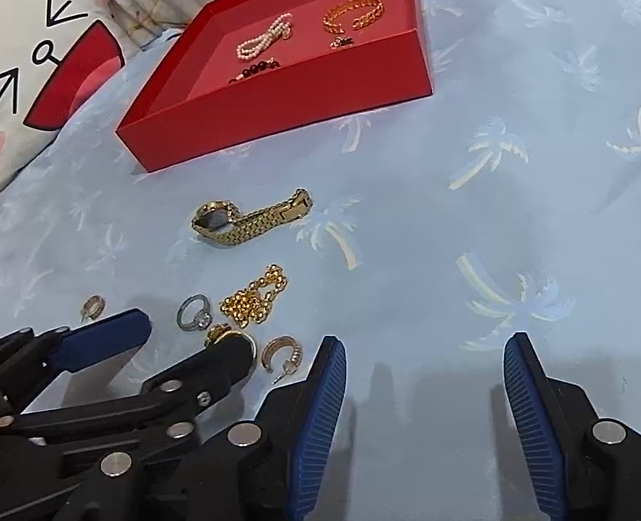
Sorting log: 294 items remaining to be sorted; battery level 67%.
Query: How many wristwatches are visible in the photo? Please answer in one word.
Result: One
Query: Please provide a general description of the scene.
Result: Several pieces of jewelry lie on a pale blue fabric printed with palm trees, and an open container nearby holds a few more pieces. Black gripper jaws with blue pads extend into view from the bottom of the photo. Part of a patterned cushion or fabric appears in the upper left corner.
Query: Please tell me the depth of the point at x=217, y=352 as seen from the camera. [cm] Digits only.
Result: 16.6
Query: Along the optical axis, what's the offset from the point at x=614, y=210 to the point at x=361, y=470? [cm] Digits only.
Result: -2.3
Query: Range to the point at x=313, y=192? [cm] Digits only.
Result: 24.9
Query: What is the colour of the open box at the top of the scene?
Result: The open box is red.
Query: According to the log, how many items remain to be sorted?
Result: 294 items
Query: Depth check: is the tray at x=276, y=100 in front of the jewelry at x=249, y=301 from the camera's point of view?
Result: No.
